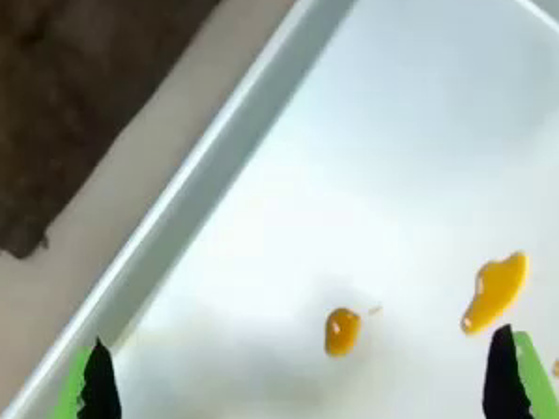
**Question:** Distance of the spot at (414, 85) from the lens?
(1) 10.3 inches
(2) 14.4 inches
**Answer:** 1

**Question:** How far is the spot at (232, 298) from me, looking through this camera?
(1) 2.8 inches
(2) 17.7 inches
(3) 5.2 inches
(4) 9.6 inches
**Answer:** 4

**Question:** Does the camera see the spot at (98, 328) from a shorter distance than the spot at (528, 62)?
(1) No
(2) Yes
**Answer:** 2

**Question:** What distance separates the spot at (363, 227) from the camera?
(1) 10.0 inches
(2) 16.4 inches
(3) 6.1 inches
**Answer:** 1

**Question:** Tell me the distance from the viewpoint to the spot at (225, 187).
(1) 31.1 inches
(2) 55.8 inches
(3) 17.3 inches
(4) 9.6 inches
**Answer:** 4

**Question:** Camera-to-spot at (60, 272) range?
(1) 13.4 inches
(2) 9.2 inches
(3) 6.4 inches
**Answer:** 2

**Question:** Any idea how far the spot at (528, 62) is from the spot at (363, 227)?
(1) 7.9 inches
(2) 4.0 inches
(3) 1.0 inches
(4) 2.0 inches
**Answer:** 2

